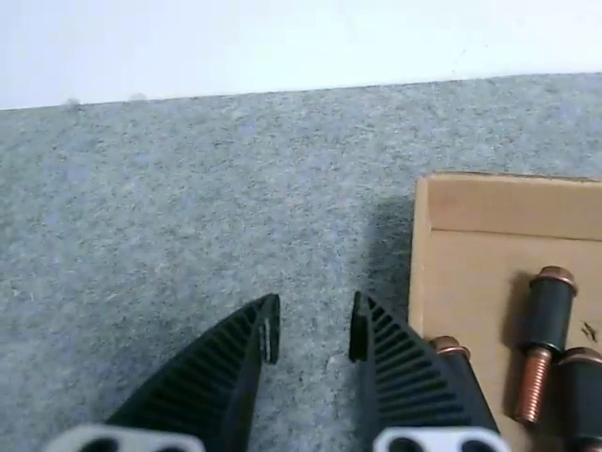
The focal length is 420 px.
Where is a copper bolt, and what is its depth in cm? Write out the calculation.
Position in the image: (538, 360)
Edges: (526, 423), (540, 348)
Span in pixels = sqrt((540 - 526)^2 + (423 - 348)^2) = 76 px
Actual span ≈ 3.2 cm
Distance from the camera = focal length * actual span / span in pixels = 420 * 3.2 / 76 = 17.7 cm
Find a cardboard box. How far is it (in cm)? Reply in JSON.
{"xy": [487, 230], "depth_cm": 23.5}
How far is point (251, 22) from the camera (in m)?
0.328
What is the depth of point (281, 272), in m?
0.238
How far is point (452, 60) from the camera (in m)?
0.346
